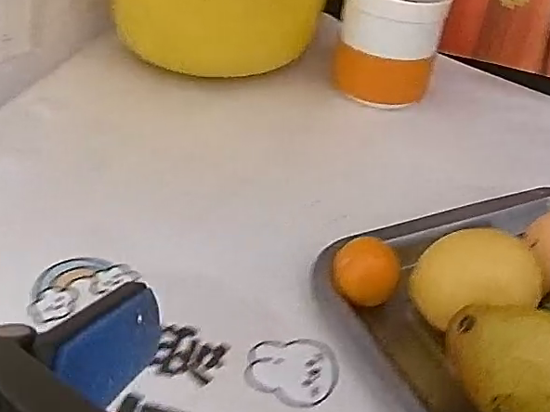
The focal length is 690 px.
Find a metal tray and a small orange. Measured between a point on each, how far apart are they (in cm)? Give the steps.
Metal tray: at (400, 348), depth ~ 31.5 cm
Small orange: at (364, 268), depth ~ 33.0 cm
Gap across the image ~ 4.0 cm
Depth gap = 33.0 - 31.5 = 1.5 cm
Distance = sqrt(gap across the image**2 + depth gap**2) = sqrt(4.0**2 + 1.5**2) = 4.3 cm
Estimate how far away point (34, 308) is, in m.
0.29
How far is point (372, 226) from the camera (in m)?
0.40
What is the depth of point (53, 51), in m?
0.49
